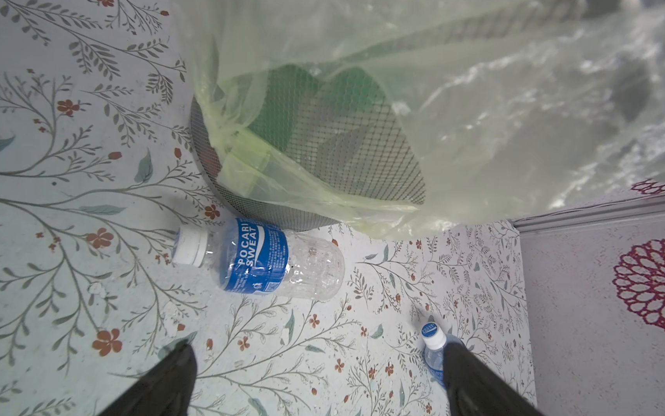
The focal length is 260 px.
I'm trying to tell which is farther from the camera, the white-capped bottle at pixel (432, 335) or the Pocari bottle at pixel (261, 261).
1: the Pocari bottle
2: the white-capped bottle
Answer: 2
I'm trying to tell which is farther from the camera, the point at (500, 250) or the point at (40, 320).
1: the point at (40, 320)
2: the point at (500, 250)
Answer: 2
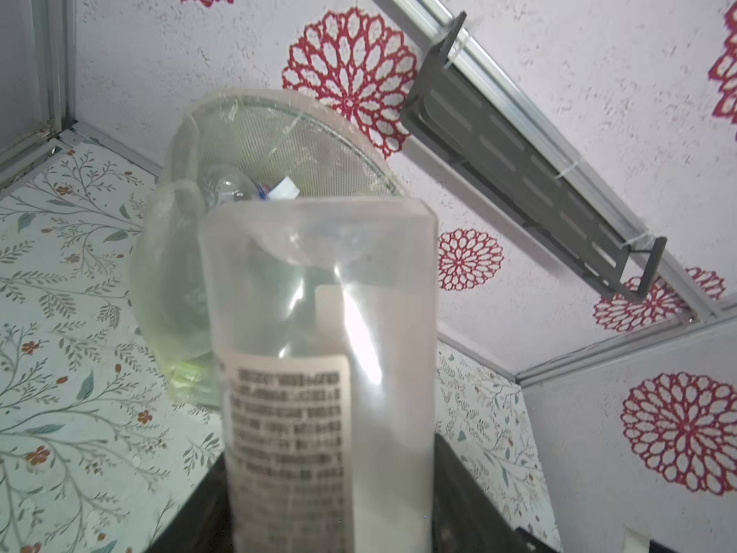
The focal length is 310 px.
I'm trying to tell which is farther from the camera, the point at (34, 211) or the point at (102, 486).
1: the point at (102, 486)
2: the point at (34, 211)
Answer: 2
